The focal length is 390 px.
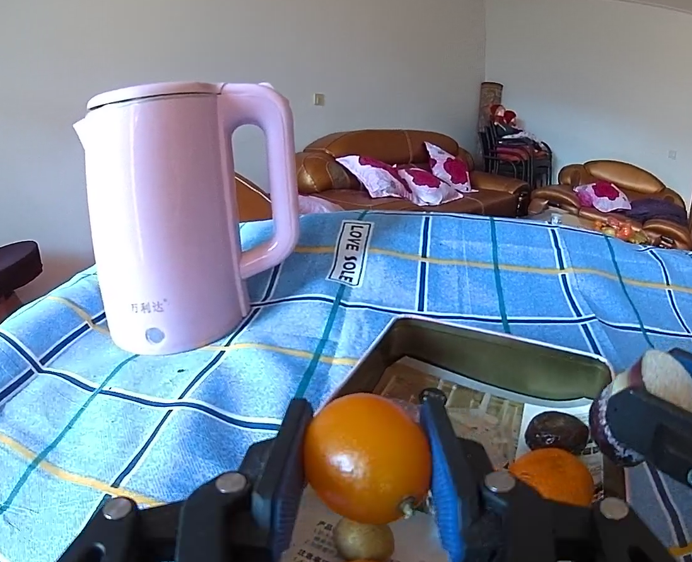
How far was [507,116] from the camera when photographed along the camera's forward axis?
142.91 inches

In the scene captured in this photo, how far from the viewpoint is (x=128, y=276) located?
0.275 m

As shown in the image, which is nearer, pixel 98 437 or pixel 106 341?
pixel 98 437

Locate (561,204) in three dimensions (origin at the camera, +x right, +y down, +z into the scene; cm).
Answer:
(184.2, -69.2, 291.1)

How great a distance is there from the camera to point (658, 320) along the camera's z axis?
31.2 centimetres

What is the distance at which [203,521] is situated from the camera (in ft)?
0.204

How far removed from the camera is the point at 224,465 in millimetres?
185

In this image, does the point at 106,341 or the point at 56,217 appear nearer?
the point at 106,341

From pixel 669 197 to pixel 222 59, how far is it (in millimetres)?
3849

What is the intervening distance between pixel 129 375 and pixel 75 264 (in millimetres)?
1996

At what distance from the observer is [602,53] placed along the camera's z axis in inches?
114.68

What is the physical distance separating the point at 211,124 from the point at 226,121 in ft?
0.051

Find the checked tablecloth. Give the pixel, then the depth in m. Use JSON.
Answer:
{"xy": [62, 436], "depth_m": 0.194}

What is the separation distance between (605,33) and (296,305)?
4607 millimetres

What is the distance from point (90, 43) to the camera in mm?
1428

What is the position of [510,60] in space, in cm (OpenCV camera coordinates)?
(186.6, -263.0, 368.2)

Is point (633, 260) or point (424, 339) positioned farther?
point (633, 260)

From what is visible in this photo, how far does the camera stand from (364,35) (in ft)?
8.787
